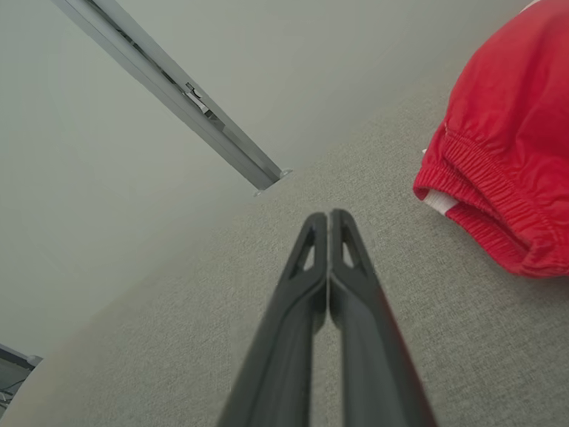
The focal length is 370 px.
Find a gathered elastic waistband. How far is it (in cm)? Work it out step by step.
Position in the image: (487, 191)
Opposite edges: (476, 239), (521, 188)
Size in the image = sqrt((521 - 476)**2 + (239 - 188)**2) = 68 px
Real size ~ 3.8 cm
Distance = focal length * real size / size in the image = 370 * 3.8 / 68 = 20.7 cm
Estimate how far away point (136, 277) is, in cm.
95.8
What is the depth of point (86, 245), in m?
0.882
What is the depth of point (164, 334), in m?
0.382
